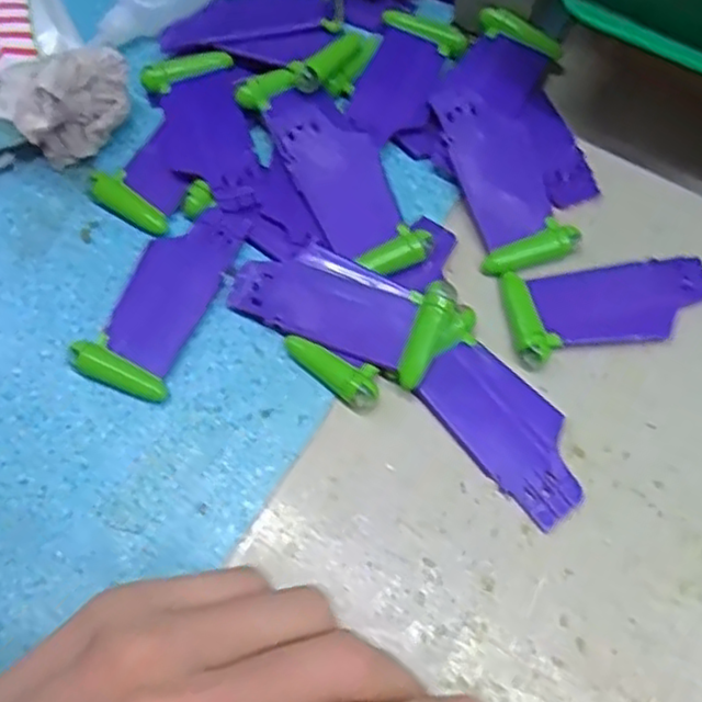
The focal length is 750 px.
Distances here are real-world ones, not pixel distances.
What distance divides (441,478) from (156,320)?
0.442ft

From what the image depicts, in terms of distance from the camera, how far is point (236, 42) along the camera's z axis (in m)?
0.366

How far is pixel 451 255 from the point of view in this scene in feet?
1.091

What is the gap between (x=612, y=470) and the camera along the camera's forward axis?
11.52 inches

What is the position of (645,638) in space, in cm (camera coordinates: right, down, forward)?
(10.6, 10.4, 26.9)

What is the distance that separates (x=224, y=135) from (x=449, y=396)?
0.158 meters

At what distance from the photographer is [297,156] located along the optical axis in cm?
33.4

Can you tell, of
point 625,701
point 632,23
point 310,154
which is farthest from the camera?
point 310,154

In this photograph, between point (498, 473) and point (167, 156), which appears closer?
point (498, 473)

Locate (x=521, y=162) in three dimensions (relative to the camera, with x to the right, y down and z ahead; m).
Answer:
(0.076, -0.084, 0.335)

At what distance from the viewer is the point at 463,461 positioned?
296 millimetres

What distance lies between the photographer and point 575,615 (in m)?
0.273

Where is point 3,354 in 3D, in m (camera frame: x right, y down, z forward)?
(-0.146, 0.002, 0.316)

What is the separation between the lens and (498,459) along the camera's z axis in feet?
0.960

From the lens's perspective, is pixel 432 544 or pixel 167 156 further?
pixel 167 156

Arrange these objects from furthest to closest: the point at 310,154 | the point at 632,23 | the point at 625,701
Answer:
the point at 310,154 > the point at 632,23 > the point at 625,701

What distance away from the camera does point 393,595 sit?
27.6 cm

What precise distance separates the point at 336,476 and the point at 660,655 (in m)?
0.134

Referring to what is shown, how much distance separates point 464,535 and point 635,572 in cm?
6.4

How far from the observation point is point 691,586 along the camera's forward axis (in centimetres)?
27.6

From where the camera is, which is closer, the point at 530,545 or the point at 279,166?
the point at 530,545

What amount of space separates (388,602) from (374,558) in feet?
0.054

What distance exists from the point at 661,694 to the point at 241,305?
216 mm
